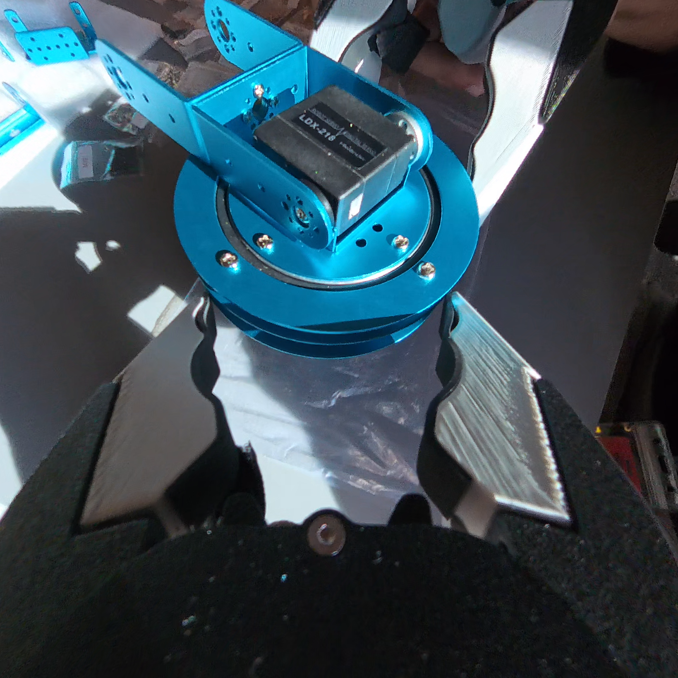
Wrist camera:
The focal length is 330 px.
The estimated depth of point <223, 251> from the camera is 4.6 inches.
The distance from the camera to point <20, 197> comes out to 9.1 inches.
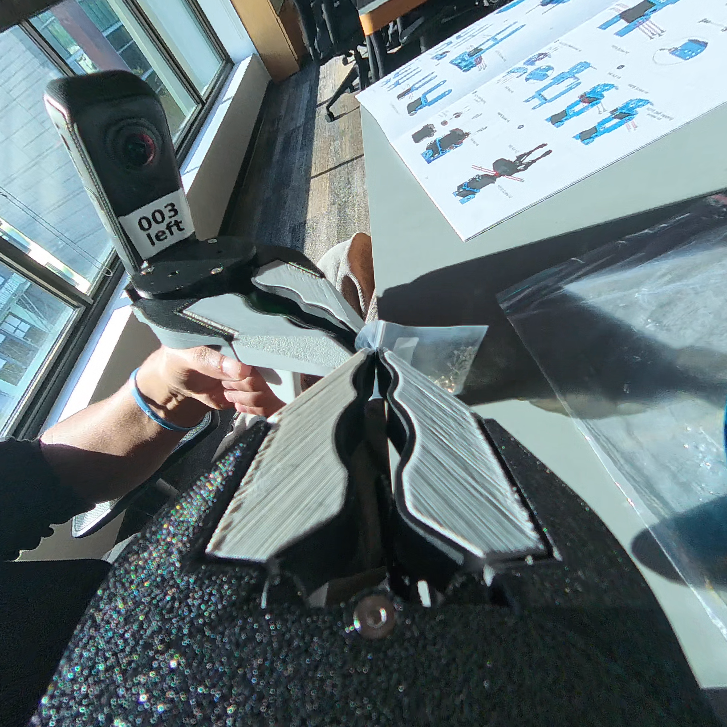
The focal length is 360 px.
The estimated depth of point <473, 574> from the camera is 2.3 inches.
The distance from the camera to point <38, 166> comes out to 70.9 inches.
